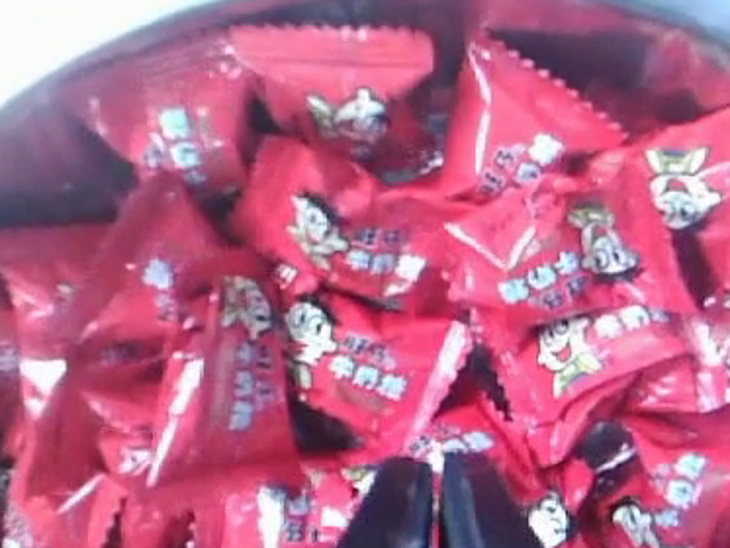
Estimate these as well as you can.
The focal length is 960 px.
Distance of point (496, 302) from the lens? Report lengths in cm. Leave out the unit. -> 15.6
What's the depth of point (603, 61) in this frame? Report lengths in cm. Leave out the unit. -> 15.3
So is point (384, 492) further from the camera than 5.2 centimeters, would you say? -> Yes
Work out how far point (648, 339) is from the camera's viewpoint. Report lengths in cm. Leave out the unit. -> 15.6
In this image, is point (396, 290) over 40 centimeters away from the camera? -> No
